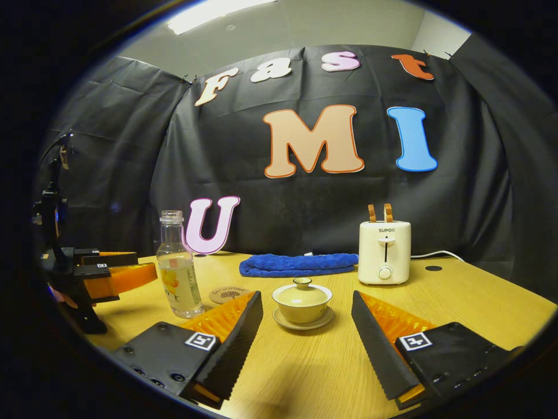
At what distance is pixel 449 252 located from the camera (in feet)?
1.439

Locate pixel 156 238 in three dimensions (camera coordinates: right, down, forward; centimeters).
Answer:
(-79.5, 19.4, 99.2)

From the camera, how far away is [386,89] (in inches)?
22.80

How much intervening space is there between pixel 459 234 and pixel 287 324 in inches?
25.91

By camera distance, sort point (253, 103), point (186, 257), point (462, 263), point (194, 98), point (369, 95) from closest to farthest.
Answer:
point (186, 257) < point (462, 263) < point (369, 95) < point (253, 103) < point (194, 98)

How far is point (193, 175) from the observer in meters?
0.957

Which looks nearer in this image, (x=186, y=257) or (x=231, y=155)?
(x=186, y=257)

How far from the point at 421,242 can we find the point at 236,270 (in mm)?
655

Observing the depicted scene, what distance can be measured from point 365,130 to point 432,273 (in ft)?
2.058

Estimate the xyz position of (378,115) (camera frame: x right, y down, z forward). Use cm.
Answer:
(38.5, -44.7, 59.6)

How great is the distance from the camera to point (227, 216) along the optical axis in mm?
824

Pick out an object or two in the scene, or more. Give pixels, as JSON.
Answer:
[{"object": "pale ceiling", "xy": [316, 23]}, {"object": "wooden table", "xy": [461, 302]}, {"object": "black cloth wall", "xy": [490, 174]}]

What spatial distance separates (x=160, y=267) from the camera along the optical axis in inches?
9.69

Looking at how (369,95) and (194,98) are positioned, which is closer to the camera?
(369,95)

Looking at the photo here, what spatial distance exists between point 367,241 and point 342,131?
511 millimetres

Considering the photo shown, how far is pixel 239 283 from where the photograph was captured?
17.81 inches

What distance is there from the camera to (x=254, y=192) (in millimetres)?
808

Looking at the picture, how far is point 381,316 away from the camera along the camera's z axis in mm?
92
